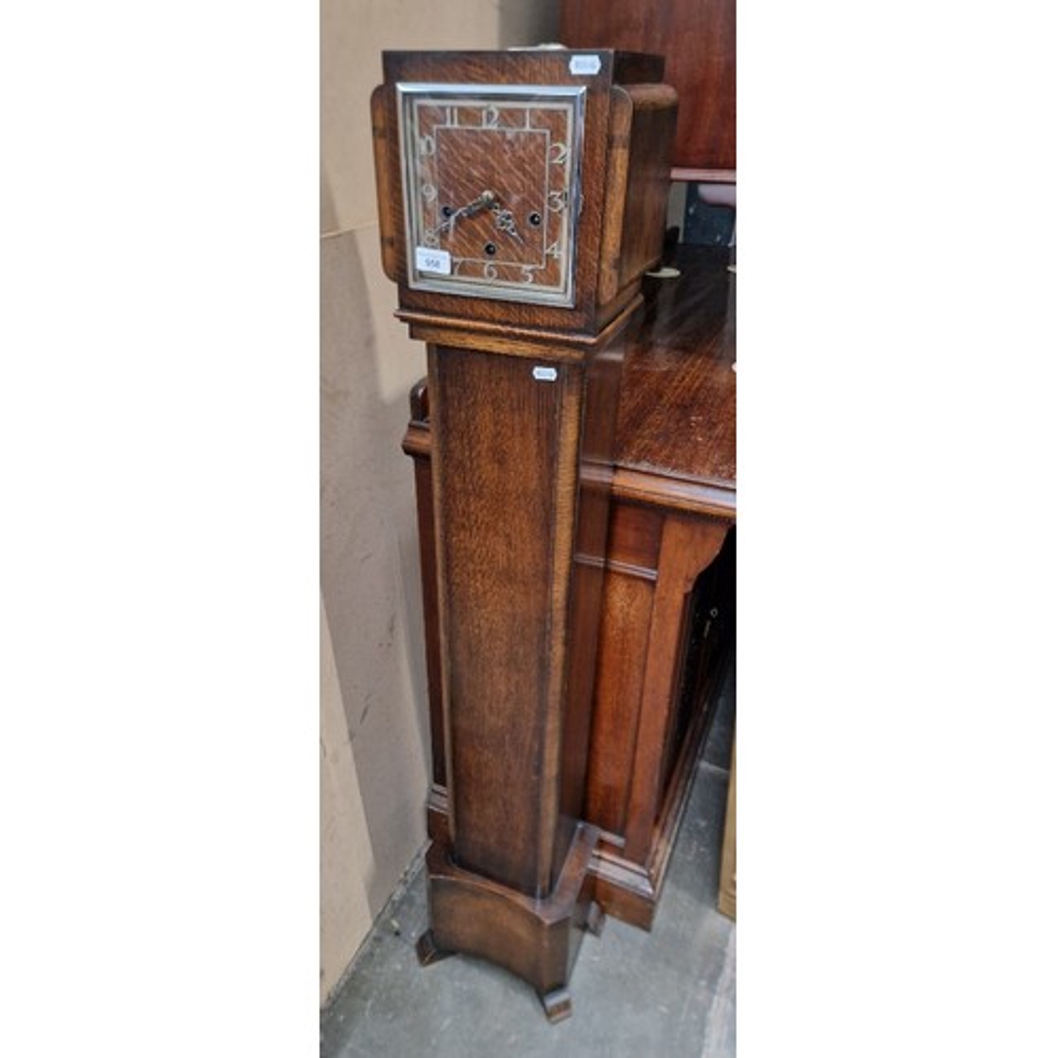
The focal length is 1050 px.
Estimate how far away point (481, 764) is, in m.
1.535
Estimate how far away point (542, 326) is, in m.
1.121
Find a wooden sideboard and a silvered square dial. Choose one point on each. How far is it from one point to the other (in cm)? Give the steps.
Wooden sideboard: at (640, 582), depth ≈ 156.8 cm
Silvered square dial: at (491, 189), depth ≈ 106.4 cm
Offset in the image plane ≈ 47.1 cm
Depth offset = 156.8 - 106.4 = 50.4 cm
Distance = √(offset in the image plane² + depth offset²) = √(47.1² + 50.4²) = 69.0 cm
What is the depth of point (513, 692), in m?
1.435
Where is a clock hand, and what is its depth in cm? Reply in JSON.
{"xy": [468, 210], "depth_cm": 107.6}
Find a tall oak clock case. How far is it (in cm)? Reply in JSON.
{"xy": [517, 447], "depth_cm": 123.1}
